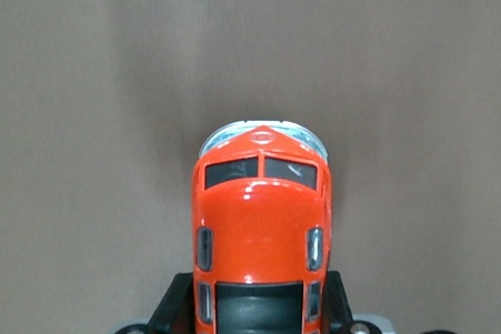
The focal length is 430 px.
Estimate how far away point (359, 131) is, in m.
0.173
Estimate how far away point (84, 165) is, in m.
0.167
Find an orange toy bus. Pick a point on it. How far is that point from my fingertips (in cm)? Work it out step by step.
Where the fingertips would meet: pixel (258, 295), depth ≈ 16.4 cm
Orange toy bus: pixel (261, 172), depth ≈ 13.3 cm
Forward = object depth − fingertip depth = 13.3 − 16.4 = -3.1 cm
Right of the fingertips ≈ 0.3 cm
Down from the fingertips ≈ -5.0 cm
Distance = √(forward² + right² + down²) = √((-3.1)² + 0.3² + (-5.0)²) = 5.9 cm
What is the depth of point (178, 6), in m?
0.159
